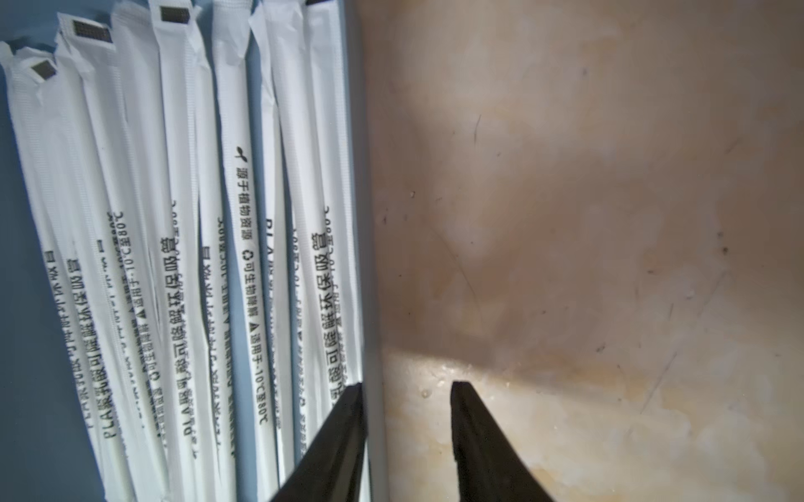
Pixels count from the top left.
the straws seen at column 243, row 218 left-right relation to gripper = left
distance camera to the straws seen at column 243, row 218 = 0.116 m
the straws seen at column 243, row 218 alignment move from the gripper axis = left: 0.067 m, up: 0.046 m
